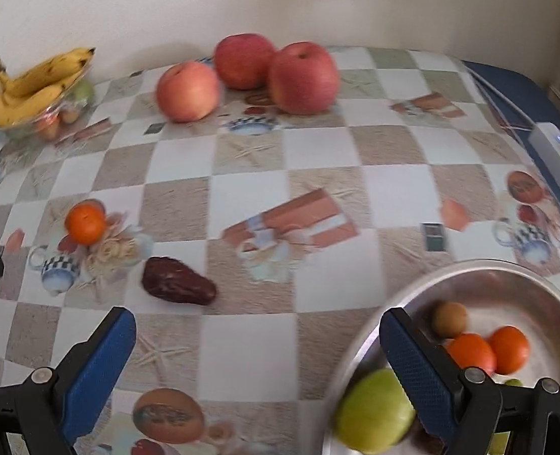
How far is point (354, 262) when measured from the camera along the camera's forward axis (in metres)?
0.225

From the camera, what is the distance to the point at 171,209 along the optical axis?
0.846ft

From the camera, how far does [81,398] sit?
61 millimetres

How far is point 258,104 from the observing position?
0.339m

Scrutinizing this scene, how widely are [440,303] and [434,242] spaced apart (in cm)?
5.7

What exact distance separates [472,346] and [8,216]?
1.547 feet

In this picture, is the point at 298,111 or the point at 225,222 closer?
the point at 225,222

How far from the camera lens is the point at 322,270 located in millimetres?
224

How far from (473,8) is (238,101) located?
16.19 inches

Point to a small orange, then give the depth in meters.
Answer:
(86, 223), 0.227 meters

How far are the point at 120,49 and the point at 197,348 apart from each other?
1.468 feet

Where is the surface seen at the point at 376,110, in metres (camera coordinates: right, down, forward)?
(0.111, -0.132, 0.322)

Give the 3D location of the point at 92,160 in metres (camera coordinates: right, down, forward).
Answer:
(-0.214, -0.077, 0.302)

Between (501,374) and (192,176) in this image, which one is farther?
(192,176)

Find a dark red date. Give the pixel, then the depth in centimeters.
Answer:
(177, 281), 19.9 centimeters

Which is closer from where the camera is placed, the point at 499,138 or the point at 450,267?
the point at 450,267

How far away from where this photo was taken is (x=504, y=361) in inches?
6.05

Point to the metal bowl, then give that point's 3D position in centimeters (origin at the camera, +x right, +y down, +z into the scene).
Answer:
(484, 276), at (14.7, 3.5, 18.5)

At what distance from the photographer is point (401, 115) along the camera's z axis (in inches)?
12.46

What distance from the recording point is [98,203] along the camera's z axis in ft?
0.879
